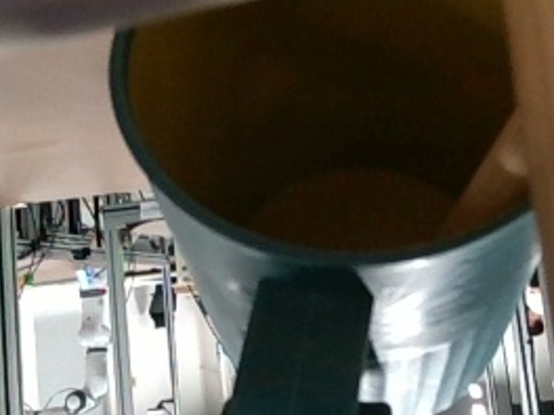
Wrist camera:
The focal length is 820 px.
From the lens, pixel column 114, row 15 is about 78 mm away.
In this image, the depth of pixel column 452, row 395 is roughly 164 mm.
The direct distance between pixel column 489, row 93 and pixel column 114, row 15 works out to 108 mm.
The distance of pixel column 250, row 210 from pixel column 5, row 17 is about 122 mm.
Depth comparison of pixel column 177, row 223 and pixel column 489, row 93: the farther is pixel column 489, row 93.
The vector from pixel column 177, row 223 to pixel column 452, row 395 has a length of 73 mm.
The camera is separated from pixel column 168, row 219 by 130 mm.
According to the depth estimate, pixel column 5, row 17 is 75 mm from the camera.
